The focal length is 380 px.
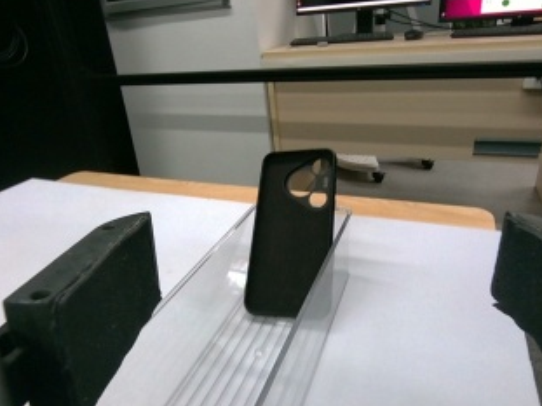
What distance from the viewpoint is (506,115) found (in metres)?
1.260

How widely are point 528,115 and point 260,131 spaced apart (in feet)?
3.326

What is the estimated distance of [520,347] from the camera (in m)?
0.277

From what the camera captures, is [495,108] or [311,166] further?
[495,108]

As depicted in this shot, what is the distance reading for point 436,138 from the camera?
1.394 metres

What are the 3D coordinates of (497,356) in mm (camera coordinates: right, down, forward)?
(170, 115, 273)

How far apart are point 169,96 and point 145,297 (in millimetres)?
1807

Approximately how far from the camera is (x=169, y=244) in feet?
1.558

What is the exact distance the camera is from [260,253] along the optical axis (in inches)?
14.17

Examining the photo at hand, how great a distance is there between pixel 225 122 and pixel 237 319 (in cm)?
145.1

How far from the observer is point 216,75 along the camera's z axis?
128.5 centimetres

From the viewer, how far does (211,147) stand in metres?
1.797

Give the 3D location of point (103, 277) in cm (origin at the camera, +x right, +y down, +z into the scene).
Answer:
(-3.2, 1.4, 7.4)

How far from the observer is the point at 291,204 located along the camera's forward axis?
1.224 ft

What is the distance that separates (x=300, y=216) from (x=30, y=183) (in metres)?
0.603

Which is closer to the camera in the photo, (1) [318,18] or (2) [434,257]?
(2) [434,257]

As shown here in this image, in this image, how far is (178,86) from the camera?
1722mm

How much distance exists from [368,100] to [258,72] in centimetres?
46.9

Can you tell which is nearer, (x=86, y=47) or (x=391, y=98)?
(x=391, y=98)

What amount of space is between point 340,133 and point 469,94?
0.495 metres

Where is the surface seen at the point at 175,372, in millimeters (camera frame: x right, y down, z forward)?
(-70, 125, 283)

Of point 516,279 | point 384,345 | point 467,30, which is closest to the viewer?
point 516,279

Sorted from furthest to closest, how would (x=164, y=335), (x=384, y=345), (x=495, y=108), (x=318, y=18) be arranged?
(x=318, y=18)
(x=495, y=108)
(x=384, y=345)
(x=164, y=335)
